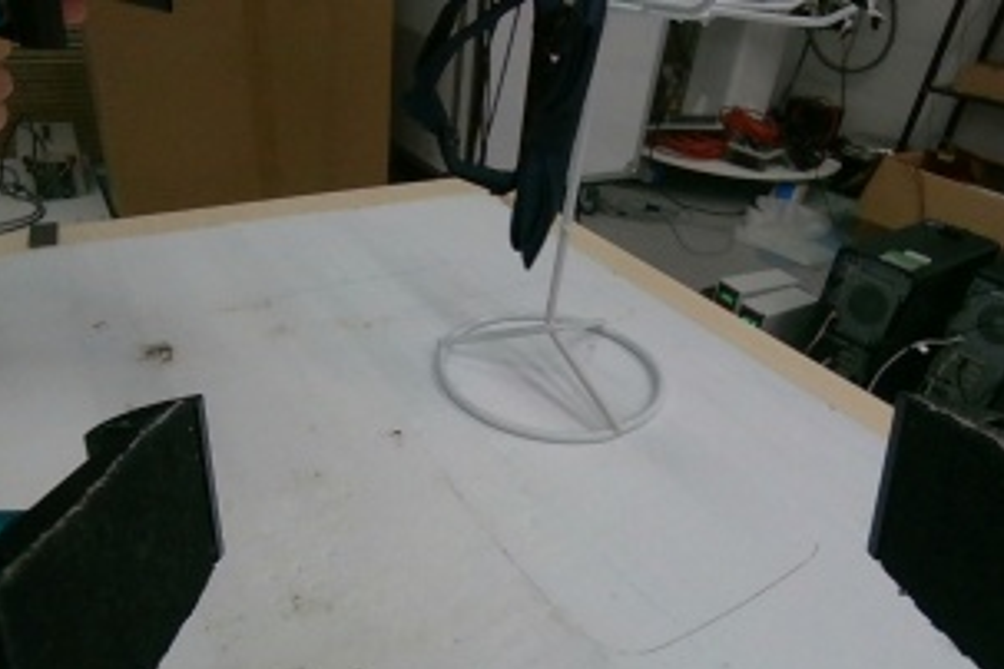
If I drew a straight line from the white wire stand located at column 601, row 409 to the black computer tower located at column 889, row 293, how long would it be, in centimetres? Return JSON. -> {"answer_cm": 129.9}
